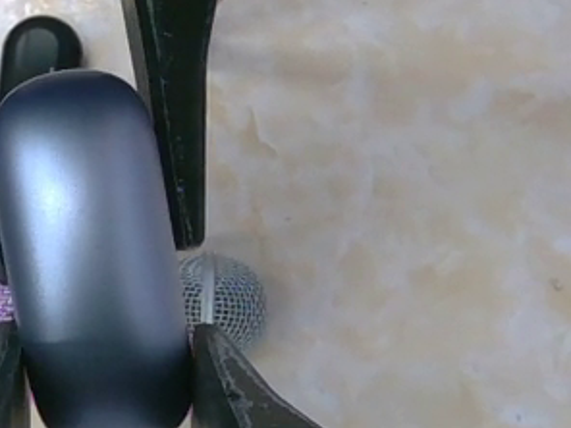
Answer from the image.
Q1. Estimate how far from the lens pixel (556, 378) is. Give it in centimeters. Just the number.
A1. 41.4

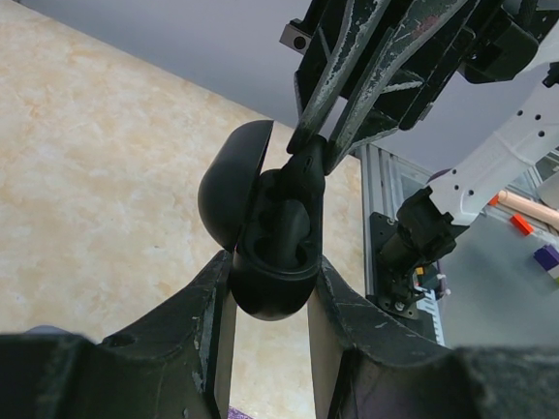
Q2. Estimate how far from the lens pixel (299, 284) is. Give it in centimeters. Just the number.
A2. 11.0

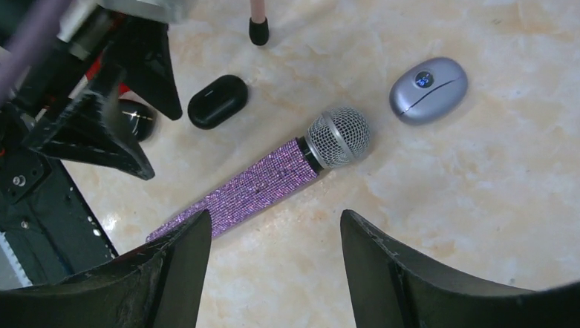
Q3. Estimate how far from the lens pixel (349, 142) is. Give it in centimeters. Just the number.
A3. 25.8

